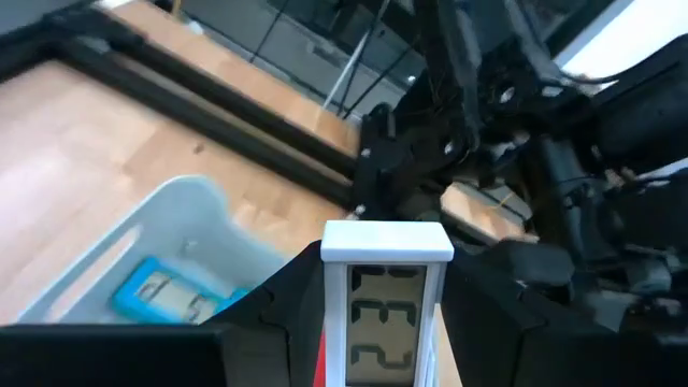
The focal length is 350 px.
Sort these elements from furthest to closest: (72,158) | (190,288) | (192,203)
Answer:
(72,158)
(190,288)
(192,203)

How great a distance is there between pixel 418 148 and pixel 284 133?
15.1 centimetres

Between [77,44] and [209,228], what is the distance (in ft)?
0.773

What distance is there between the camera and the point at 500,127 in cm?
30.2

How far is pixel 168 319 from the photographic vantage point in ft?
0.719

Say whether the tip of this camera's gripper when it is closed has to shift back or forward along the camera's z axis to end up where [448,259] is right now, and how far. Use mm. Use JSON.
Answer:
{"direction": "back", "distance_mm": 21}

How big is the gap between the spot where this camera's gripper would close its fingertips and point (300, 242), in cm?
22.6

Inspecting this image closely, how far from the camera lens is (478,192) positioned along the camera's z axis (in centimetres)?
63.4

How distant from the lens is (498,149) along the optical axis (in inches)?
12.43

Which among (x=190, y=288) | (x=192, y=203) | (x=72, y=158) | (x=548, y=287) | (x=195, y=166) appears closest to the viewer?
(x=548, y=287)

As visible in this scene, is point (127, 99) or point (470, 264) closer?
point (470, 264)

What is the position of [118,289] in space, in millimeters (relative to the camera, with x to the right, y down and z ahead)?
(-136, 55, 206)

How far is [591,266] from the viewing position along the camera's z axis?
0.719 ft

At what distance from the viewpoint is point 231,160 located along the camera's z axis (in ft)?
1.134

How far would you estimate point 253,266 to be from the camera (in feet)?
0.803

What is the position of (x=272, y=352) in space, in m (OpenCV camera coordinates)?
(-0.011, 0.023, 0.052)

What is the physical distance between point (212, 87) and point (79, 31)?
121 mm

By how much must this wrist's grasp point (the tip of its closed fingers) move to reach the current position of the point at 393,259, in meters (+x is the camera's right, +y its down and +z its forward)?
(0.001, -0.004, -0.024)

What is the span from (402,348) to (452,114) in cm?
27.7

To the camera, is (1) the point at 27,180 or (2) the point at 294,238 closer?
(1) the point at 27,180

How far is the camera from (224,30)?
2.154m

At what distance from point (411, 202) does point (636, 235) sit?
20.3cm

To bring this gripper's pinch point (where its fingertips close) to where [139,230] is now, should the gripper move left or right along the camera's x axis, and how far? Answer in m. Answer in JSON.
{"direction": "left", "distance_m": 0.121}

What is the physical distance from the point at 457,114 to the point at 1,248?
34.6 centimetres

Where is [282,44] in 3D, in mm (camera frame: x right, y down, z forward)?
(-446, -1047, 2378)

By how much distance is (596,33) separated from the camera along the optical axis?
8.907 feet
